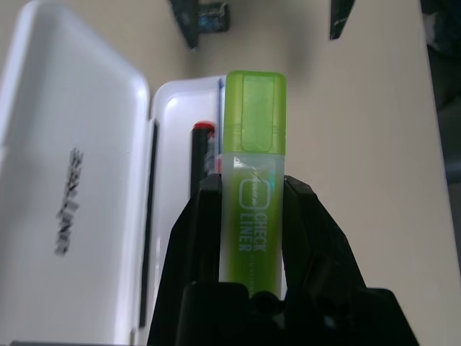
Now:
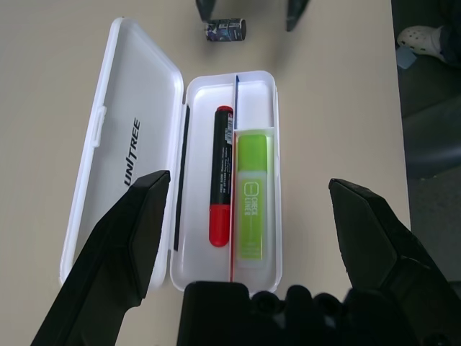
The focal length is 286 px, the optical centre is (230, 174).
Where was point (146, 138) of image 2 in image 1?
[94, 173]
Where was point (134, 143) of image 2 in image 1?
[74, 185]
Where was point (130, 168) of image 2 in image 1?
[67, 224]
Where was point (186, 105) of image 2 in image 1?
[154, 120]
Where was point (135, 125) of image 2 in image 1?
[76, 158]
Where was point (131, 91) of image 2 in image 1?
[65, 111]
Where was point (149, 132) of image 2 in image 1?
[99, 163]
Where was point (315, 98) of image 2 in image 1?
[324, 108]
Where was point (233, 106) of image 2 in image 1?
[215, 120]
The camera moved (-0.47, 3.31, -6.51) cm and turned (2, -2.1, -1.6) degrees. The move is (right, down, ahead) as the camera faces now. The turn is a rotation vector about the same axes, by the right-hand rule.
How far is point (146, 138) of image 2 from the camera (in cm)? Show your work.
Match in image 1: (94, 173)
Lens distortion: small
Without the rotation = (94, 173) rotated by (-2, 2.1, 1.6) degrees = (107, 179)
Shift in y = 179 - 138 = 41 px
Pixels from centre = 179 - 174 = 5 px
Depth = (focal length · move down - pixels from centre · move ahead) / shift = (286 · 3.31 - 5 · (-6.51)) / 41 = (946.66 - (-32.55)) / 41 = 979.21 / 41 = 23.9 cm
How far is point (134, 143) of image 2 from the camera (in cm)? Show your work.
Match in image 1: (74, 185)
Lens distortion: small
Without the rotation = (74, 185) rotated by (-2, 2.1, 1.6) degrees = (87, 191)
Shift in y = 191 - 143 = 48 px
Pixels from centre = 191 - 174 = 17 px
Depth = (focal length · move down - pixels from centre · move ahead) / shift = (286 · 3.31 - 17 · (-6.51)) / 48 = (946.66 - (-110.67)) / 48 = 1057.33 / 48 = 22.0 cm
